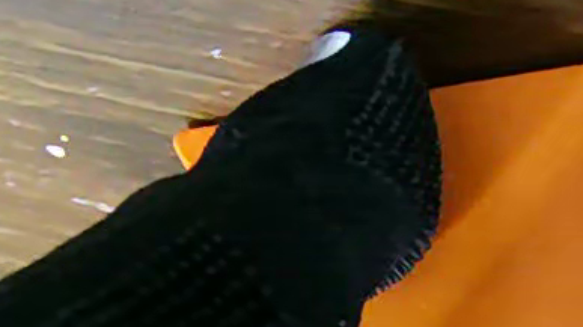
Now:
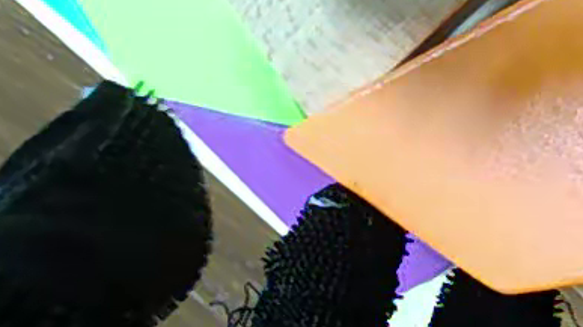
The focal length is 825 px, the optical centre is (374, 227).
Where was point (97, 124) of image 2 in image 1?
on the gripper
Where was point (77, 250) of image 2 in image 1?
on the gripper
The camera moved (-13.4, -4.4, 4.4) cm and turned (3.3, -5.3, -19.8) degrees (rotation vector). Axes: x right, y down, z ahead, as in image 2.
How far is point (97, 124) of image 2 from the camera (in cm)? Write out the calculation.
In image 1: it moves with the camera, so can't triangulate
Depth: about 8.3 cm
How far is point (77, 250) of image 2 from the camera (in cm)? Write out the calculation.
In image 1: it moves with the camera, so can't triangulate
Depth: about 7.3 cm
